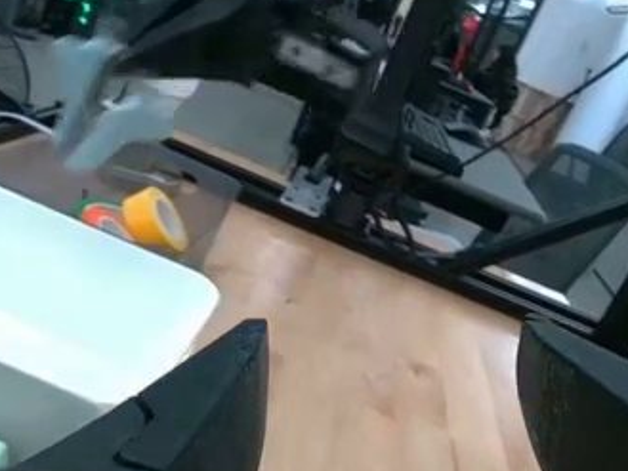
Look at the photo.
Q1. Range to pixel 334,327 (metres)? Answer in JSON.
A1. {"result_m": 0.555}

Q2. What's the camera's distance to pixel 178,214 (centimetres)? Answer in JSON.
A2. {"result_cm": 55.2}

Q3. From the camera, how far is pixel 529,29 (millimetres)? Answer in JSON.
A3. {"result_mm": 4523}

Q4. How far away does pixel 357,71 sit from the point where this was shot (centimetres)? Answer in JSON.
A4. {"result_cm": 31.8}

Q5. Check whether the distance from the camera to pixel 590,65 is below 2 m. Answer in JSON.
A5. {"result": false}

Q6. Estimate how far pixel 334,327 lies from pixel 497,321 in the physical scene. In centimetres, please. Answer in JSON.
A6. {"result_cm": 24.8}

